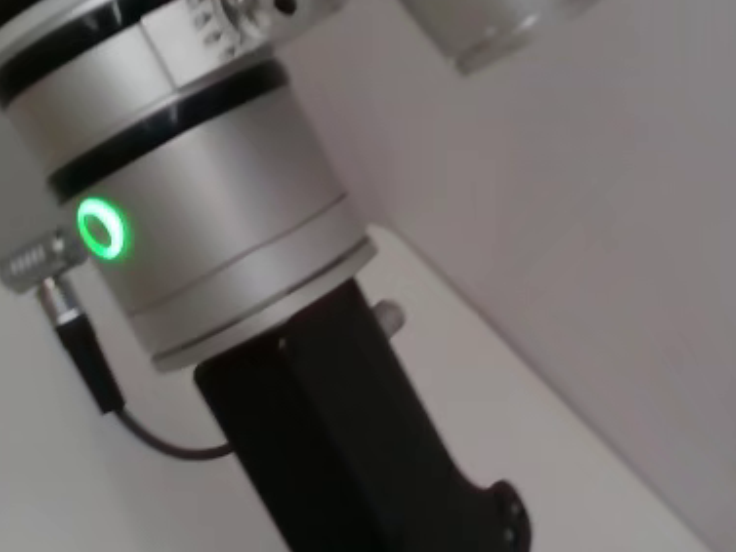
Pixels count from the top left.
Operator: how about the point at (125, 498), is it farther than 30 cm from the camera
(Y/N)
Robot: Y
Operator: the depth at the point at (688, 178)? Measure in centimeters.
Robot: Approximately 51.7 cm.
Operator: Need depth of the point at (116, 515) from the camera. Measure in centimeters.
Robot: Roughly 55.5 cm from the viewpoint.
